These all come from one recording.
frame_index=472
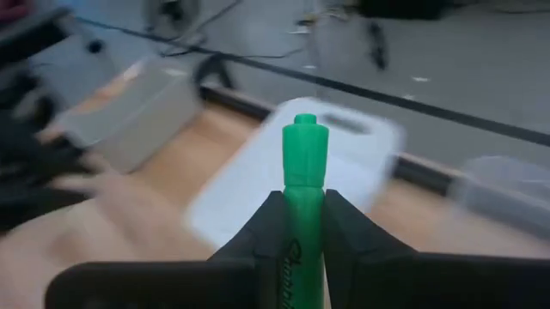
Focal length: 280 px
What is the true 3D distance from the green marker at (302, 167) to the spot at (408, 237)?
About 243 millimeters.
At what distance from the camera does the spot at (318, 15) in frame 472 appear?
About 2489 millimeters.
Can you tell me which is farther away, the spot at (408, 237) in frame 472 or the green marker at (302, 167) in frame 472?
The spot at (408, 237) in frame 472.
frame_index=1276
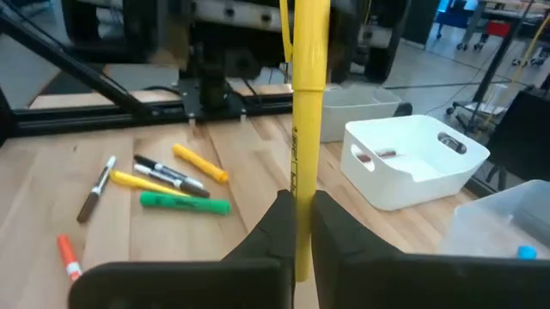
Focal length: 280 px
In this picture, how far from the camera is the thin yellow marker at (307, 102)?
About 92 millimeters.
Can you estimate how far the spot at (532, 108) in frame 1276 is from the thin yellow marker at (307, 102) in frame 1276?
About 2150 millimeters.
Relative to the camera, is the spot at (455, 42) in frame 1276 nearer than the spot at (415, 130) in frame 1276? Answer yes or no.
No.
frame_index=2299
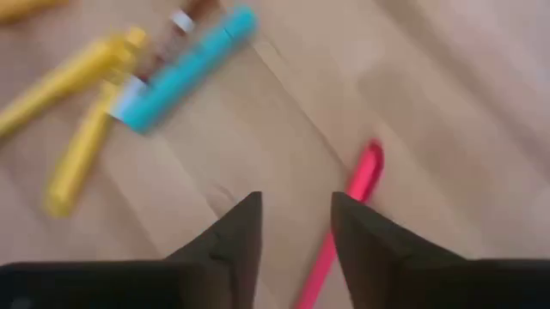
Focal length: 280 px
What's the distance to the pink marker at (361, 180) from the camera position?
About 189 millimeters.
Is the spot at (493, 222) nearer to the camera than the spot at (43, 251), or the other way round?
The spot at (43, 251).
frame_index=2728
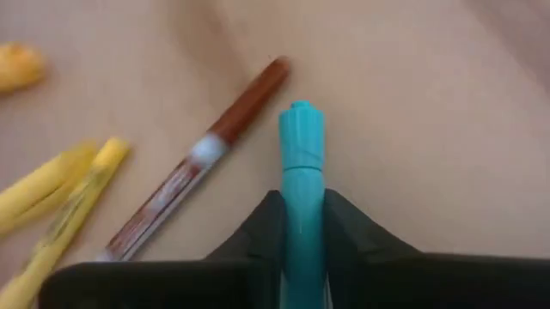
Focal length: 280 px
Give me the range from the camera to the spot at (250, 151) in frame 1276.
About 507 millimeters.
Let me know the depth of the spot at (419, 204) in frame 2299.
About 198 millimeters.
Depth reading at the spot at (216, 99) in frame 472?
About 496 millimeters.
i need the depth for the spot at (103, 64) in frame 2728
About 121 millimeters.
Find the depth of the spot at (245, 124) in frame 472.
About 452 millimeters.
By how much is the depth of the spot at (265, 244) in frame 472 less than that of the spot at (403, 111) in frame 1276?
557 millimeters.
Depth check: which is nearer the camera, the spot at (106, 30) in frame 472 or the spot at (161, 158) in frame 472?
The spot at (161, 158) in frame 472.
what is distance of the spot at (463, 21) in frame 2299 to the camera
About 236 millimeters.
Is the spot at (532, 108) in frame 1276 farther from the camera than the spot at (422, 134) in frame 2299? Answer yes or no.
Yes.
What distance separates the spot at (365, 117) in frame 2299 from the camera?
About 209 millimeters.
